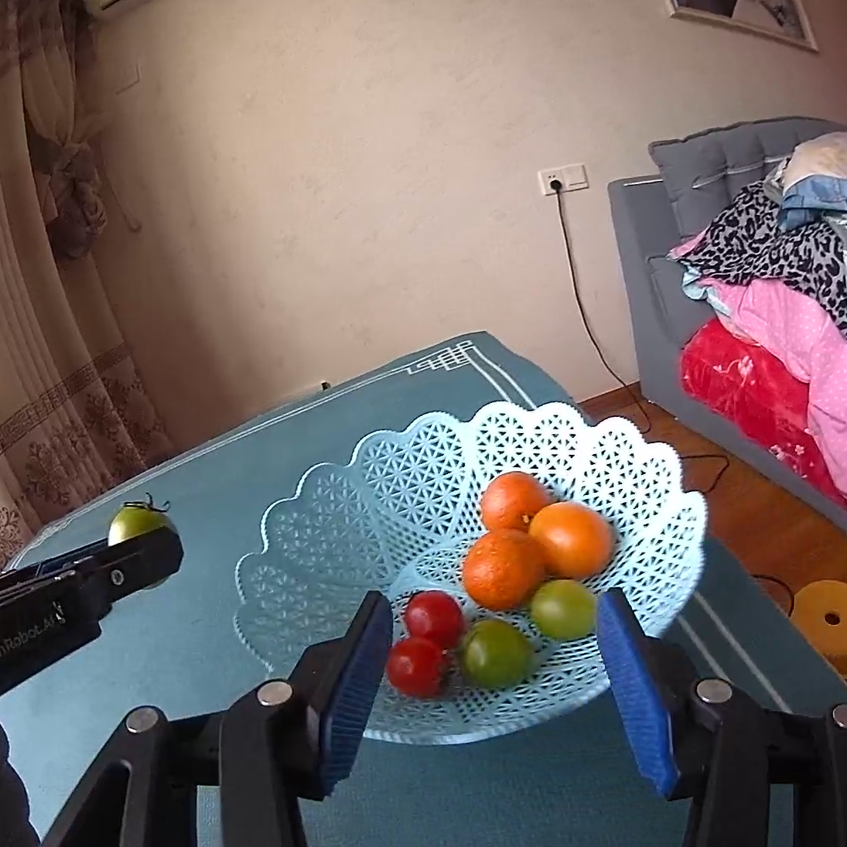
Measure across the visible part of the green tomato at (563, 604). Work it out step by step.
Physical size ≈ 2.6 cm
Edges: (563, 579), (563, 640)
Size in pixels = 640 - 579 = 61 px
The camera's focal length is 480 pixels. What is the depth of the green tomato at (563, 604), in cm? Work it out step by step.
Distance = focal length * physical size / size in pixels = 480 * 2.6 / 61 = 20.5 cm
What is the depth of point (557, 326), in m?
1.619
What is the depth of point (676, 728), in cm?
6.8
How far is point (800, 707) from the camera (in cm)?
14.9
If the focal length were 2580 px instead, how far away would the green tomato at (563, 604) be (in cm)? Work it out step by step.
Distance = focal length * physical size / size in pixels = 2580 * 2.6 / 61 = 110.0 cm
